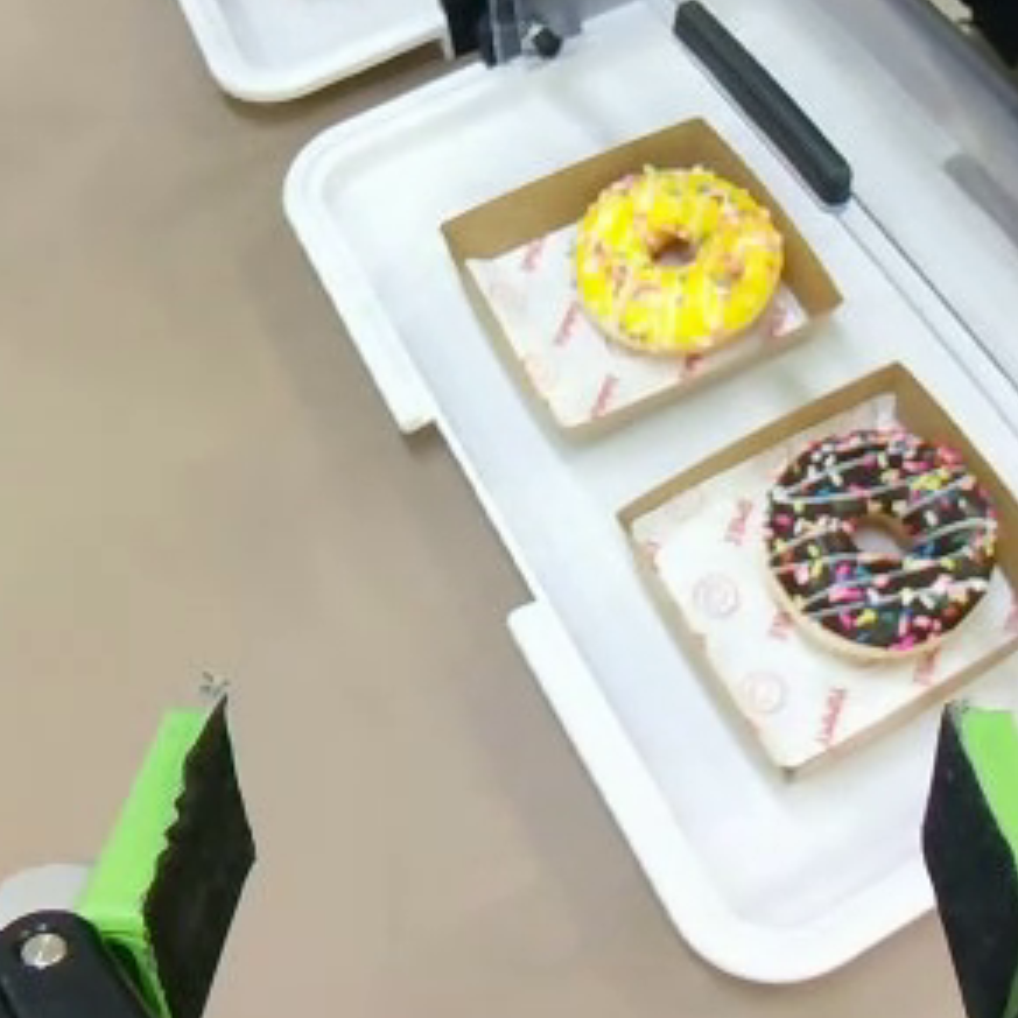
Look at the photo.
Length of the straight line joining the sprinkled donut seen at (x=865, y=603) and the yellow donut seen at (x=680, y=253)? Close to 18.5 centimeters.
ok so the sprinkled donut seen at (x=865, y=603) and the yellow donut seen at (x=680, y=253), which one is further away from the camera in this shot The yellow donut lies farther out.
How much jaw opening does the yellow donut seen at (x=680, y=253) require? I'd estimate 9.4 centimeters.
